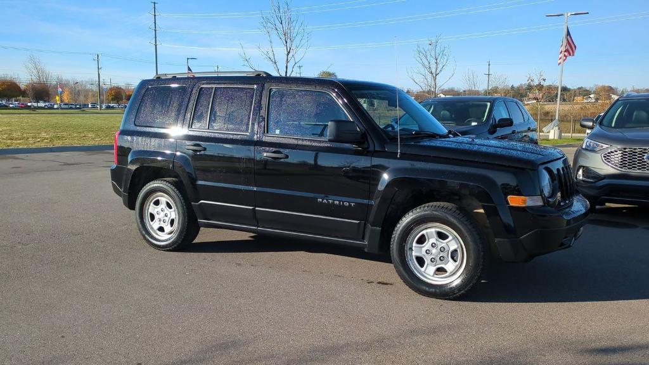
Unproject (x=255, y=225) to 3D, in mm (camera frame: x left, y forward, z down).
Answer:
(704, 5438, 441)

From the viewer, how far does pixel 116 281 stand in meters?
4.91

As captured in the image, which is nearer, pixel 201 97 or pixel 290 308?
pixel 290 308

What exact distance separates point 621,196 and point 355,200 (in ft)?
14.8

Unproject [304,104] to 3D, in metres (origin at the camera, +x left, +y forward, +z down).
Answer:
(0.19, 5.19, -0.75)

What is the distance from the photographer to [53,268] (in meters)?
5.28

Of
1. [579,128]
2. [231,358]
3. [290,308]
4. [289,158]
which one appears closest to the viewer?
[231,358]

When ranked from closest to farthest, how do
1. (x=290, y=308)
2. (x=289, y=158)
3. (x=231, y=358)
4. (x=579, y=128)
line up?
(x=231, y=358) < (x=290, y=308) < (x=289, y=158) < (x=579, y=128)

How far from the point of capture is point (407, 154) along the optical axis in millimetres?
4660

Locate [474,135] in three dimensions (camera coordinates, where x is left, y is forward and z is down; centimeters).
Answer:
(-261, 931, -82)

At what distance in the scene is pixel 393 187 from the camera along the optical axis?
4656mm

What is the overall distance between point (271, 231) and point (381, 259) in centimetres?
125

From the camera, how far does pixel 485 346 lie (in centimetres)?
362

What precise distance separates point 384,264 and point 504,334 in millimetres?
1853

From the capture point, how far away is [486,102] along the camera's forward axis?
10102 millimetres

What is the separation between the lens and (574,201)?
5.00 metres

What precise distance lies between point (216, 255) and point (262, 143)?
4.66ft

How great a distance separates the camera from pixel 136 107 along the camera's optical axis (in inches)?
243

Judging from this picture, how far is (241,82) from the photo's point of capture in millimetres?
5539

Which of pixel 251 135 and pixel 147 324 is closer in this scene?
pixel 147 324

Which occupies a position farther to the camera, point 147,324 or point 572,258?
point 572,258

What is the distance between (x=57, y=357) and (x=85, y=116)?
214ft

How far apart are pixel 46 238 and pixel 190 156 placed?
225cm
